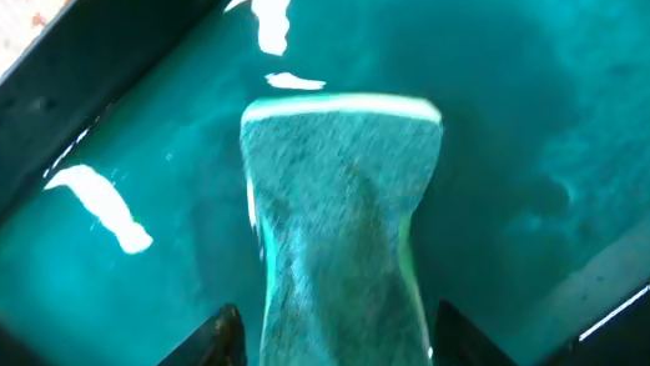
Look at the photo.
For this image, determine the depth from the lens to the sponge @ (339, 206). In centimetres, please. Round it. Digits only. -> 11
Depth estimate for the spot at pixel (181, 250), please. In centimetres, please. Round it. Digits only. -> 15
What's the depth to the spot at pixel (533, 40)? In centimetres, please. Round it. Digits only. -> 13
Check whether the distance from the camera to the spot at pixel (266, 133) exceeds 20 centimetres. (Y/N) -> N.
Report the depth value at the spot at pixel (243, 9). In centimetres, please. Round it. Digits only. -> 13
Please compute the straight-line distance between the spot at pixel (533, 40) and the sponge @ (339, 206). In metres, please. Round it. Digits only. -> 0.08
